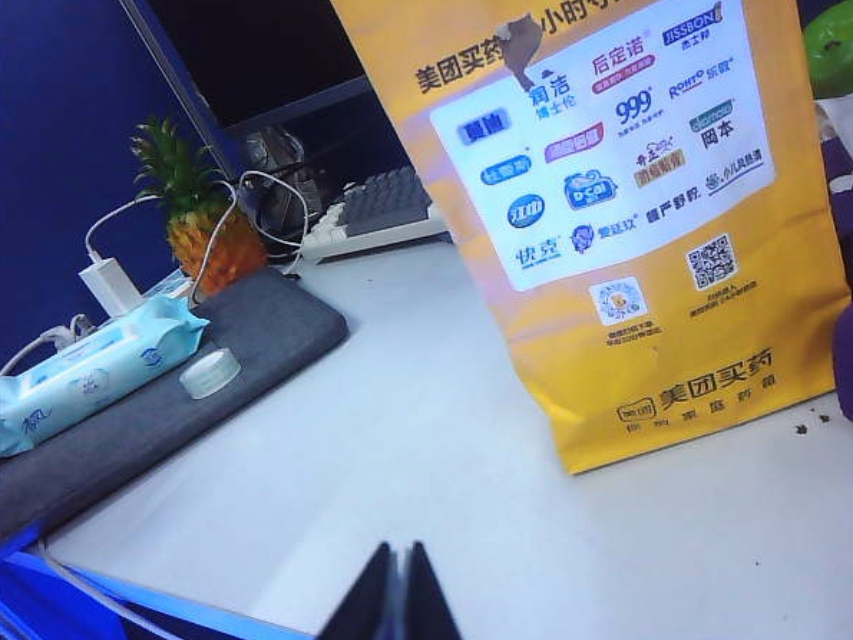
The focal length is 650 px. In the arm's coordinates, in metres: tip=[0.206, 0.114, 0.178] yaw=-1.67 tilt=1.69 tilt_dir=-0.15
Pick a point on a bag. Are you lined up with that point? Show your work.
Bag: at (614, 149)
Where the gripper would land, going straight down: below the picture
Error right in the picture ≈ 0.067 m
Error up in the picture ≈ 0.173 m
Picture right, in the arm's axes = (cos(yaw), sin(yaw)) = (cos(-1.67), sin(-1.67)) = (-0.099, -0.995)
Picture up, in the arm's axes = (-sin(yaw), cos(yaw)) = (0.995, -0.099)
Move = error right × picture right + error up × picture up = 0.067 × (-0.099, -0.995) + 0.173 × (0.995, -0.099) = (0.166, -0.084) m
Target = tip + move = (0.206, 0.114) + (0.166, -0.084) = (0.372, 0.030) m
Length of the move = √(0.166² + (-0.084)²) = 0.186 m
Lined up (within 0.02 m)? 0.186 ≥ 0.02, so no
